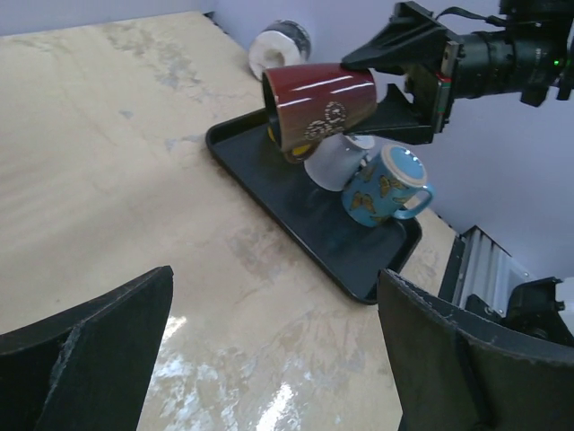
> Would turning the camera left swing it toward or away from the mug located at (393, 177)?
away from
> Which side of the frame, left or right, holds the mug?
right
